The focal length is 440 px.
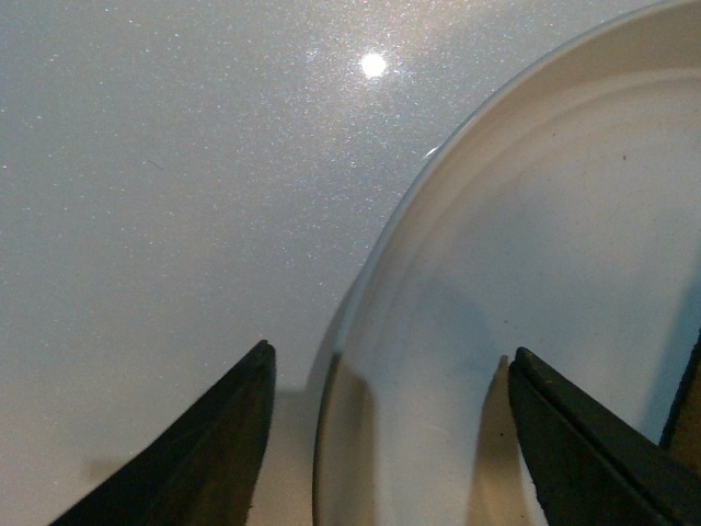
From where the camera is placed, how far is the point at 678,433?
3.95 inches

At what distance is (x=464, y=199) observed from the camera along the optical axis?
10.1 centimetres

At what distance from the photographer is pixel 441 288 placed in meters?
0.102

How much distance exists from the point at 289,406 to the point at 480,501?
0.051m

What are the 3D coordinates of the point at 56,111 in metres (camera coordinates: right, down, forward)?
(-0.070, -0.037, 0.103)

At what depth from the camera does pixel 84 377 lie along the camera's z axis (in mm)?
105

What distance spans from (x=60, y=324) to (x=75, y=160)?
0.039m

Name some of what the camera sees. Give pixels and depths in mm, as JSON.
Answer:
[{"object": "plate", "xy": [526, 219], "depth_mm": 103}]

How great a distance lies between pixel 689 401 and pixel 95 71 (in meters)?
0.160

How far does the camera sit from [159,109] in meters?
0.104

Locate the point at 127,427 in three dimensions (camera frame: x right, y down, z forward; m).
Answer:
(-0.054, 0.039, 0.105)

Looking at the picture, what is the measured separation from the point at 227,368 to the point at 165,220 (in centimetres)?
3.9

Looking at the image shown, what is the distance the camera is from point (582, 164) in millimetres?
104

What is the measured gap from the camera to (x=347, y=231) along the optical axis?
107 mm

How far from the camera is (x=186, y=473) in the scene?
0.208 ft
